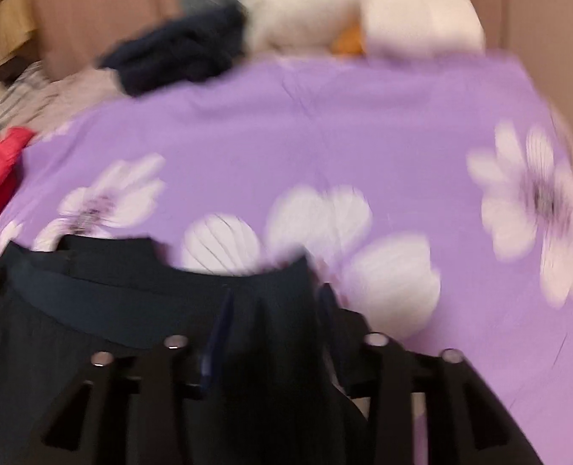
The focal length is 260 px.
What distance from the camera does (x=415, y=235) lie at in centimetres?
20.2

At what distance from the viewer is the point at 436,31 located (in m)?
0.26

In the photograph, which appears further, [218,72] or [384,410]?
[218,72]

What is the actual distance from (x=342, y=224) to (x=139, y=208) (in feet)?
0.76

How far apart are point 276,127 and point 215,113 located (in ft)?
0.33

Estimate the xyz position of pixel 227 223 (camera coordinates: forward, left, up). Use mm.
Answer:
(240, 55, 8)

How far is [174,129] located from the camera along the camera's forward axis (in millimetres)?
357

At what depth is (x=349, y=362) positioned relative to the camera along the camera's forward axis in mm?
69

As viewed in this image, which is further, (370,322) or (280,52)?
(280,52)

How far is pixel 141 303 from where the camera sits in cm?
15.0

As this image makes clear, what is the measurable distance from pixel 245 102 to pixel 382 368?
1.209ft

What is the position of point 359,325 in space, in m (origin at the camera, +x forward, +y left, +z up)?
(0.086, -0.026, -0.033)

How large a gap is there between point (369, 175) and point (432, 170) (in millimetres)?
74

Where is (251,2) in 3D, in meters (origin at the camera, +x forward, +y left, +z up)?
(0.357, 0.064, 0.445)

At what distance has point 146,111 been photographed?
364mm

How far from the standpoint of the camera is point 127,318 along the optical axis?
0.474 feet

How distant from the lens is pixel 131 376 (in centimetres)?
6.1

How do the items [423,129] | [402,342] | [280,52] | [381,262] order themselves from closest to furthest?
[402,342] → [381,262] → [423,129] → [280,52]

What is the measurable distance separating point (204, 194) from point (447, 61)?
1.396 feet

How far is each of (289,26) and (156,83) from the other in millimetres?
257

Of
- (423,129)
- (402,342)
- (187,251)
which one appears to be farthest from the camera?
(423,129)

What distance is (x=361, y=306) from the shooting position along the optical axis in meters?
0.17

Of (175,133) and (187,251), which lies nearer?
(187,251)
